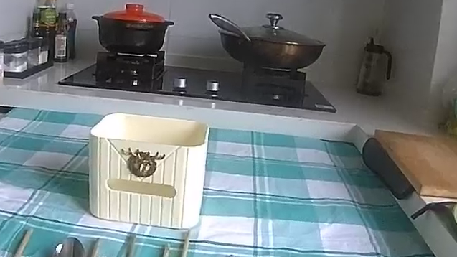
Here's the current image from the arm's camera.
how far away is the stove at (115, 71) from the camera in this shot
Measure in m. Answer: 1.286 meters
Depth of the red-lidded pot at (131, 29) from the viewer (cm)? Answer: 125.0 centimeters
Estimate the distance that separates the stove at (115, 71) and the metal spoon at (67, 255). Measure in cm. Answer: 86.2 centimeters
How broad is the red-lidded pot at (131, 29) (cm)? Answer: 20.3 centimeters
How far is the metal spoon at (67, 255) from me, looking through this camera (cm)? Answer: 49.3 centimeters
